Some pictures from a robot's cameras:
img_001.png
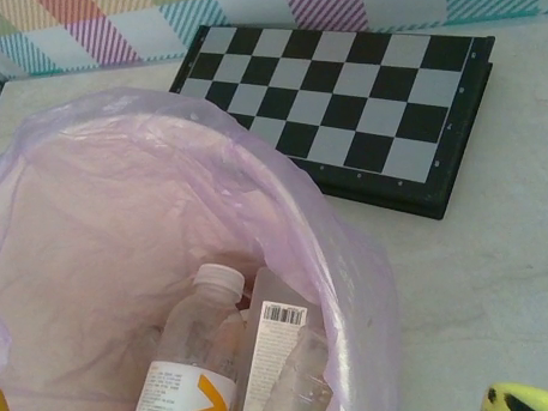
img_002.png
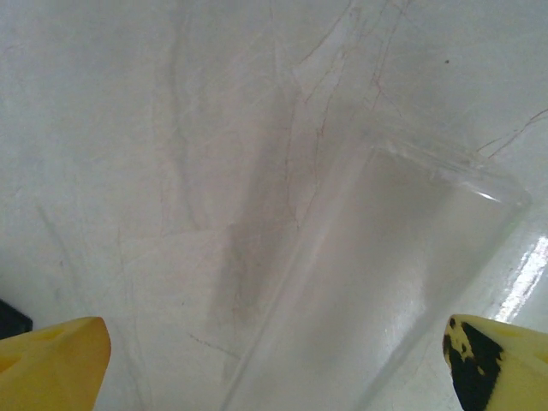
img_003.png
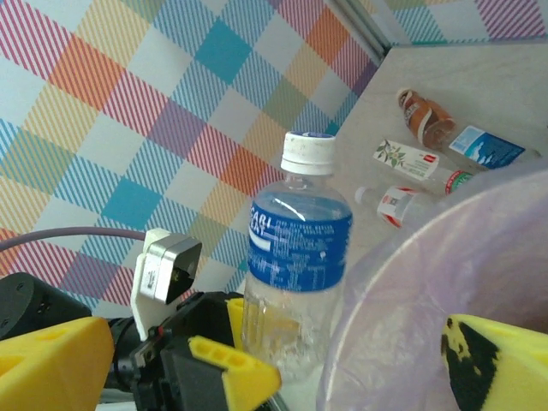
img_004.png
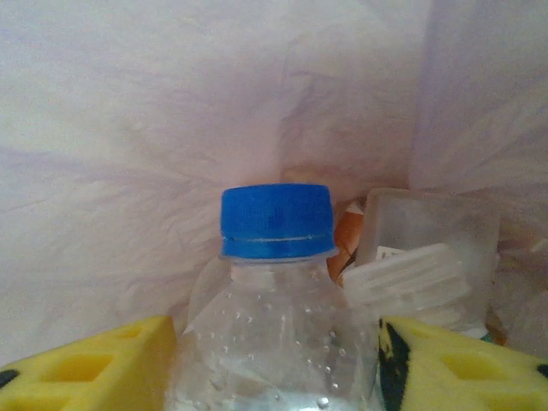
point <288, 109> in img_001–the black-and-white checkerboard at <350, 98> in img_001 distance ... 0.068 meters
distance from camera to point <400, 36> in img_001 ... 0.514 meters
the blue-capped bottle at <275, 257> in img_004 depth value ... 0.087 meters
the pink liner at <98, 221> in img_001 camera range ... 0.315 meters
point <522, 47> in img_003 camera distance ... 0.526 meters
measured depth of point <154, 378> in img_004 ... 0.079 meters
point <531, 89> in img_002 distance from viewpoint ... 0.122 meters
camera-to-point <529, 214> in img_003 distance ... 0.181 meters
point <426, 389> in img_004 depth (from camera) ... 0.065 meters
